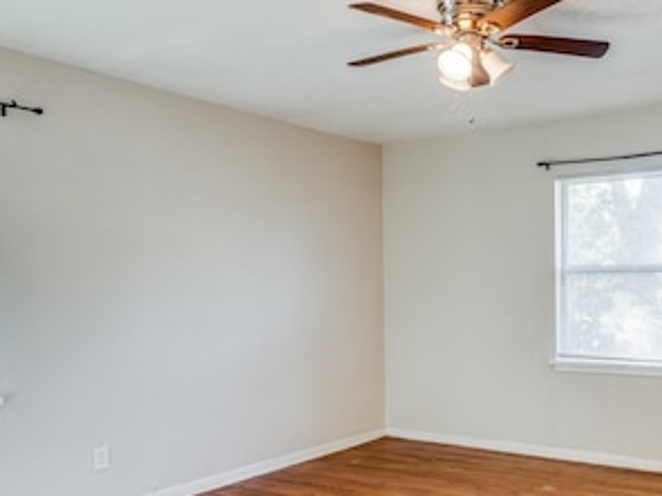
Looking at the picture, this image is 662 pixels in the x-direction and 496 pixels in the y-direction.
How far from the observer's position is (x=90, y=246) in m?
4.00

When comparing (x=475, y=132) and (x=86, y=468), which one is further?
(x=475, y=132)

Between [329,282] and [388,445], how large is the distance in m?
1.40

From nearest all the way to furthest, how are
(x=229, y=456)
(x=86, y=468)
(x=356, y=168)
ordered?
(x=86, y=468)
(x=229, y=456)
(x=356, y=168)

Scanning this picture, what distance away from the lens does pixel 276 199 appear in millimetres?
5048

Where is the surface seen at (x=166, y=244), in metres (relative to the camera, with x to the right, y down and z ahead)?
(-0.96, 0.00, 4.36)

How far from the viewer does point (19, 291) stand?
369 centimetres

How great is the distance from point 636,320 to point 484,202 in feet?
4.88

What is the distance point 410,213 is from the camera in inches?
227

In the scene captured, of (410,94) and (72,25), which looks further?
(410,94)

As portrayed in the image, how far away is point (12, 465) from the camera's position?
3597mm

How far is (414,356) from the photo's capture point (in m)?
5.66

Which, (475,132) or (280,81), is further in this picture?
(475,132)

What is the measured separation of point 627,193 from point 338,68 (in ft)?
7.26

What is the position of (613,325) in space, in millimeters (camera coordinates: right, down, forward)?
(1998, 539, 4599)

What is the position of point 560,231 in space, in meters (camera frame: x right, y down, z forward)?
(1.69, -0.12, 4.91)

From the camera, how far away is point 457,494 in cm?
402

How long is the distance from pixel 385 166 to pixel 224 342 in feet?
7.19

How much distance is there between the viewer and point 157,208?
4.34 metres

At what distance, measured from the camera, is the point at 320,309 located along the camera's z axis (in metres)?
5.32

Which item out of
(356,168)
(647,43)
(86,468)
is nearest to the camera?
(647,43)

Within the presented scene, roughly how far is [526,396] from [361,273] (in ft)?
5.52

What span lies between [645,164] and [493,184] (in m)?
1.17
